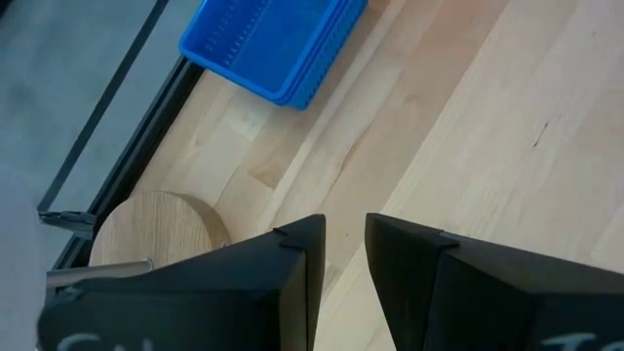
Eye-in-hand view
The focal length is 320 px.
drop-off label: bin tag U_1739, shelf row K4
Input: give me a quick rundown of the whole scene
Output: Two black gripper jaws are open over a light wood tabletop. There's a blue plastic basket, apparently stacked, near the top and a round wooden piece on the left by a dark edge. Past that edge is a grey surface, and most of the right side of the table is clear.
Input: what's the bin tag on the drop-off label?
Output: The bin tag is U_1739.
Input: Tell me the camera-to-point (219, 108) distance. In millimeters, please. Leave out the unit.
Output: 342
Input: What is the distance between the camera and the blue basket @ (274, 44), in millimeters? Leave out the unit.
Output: 320
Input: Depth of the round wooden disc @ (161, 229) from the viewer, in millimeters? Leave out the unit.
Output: 298
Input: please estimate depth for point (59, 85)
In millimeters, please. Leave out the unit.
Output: 1449
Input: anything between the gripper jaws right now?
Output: No, the jaws are open with nothing between them.
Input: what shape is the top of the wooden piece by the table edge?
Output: Its top looks round.
